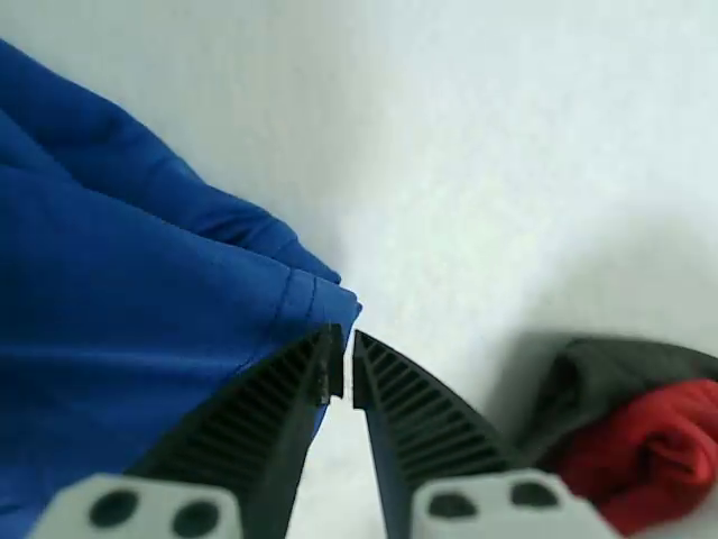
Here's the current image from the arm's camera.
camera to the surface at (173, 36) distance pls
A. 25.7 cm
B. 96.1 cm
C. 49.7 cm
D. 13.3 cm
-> D. 13.3 cm
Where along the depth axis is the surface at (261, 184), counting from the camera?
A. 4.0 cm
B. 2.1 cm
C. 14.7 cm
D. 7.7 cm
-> C. 14.7 cm
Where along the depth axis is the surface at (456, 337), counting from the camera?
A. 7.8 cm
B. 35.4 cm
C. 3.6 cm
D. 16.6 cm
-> D. 16.6 cm
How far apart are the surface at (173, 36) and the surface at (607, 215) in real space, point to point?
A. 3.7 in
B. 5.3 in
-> B. 5.3 in
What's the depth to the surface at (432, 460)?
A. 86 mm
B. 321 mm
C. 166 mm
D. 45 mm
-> A. 86 mm
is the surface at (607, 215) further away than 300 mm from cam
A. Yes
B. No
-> B. No
